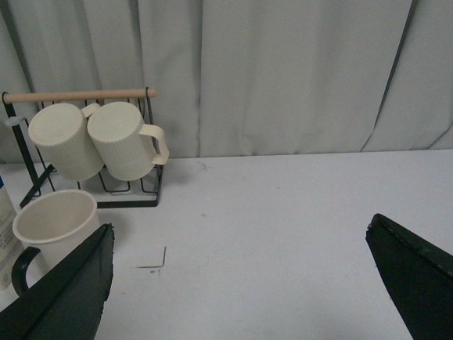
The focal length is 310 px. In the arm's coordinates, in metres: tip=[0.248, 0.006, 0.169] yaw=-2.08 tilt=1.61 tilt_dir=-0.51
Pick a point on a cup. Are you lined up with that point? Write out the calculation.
Cup: at (54, 226)
Where the gripper would land if lowered straight down: below the picture
Error right in the picture ≈ -0.215 m
Error up in the picture ≈ 0.248 m
Picture right, in the arm's axes = (cos(yaw), sin(yaw)) = (cos(-2.08), sin(-2.08)) = (-0.487, -0.873)
Picture up, in the arm's axes = (-sin(yaw), cos(yaw)) = (0.873, -0.487)
Move = error right * picture right + error up * picture up = -0.215 * (-0.487, -0.873) + 0.248 * (0.873, -0.487) = (0.321, 0.067) m
Target = tip + move = (0.248, 0.006) + (0.321, 0.067) = (0.569, 0.073) m
Length of the move = sqrt(0.321^2 + 0.067^2) = 0.328 m
Lined up (within 0.02 m)? 0.328 >= 0.02, so no
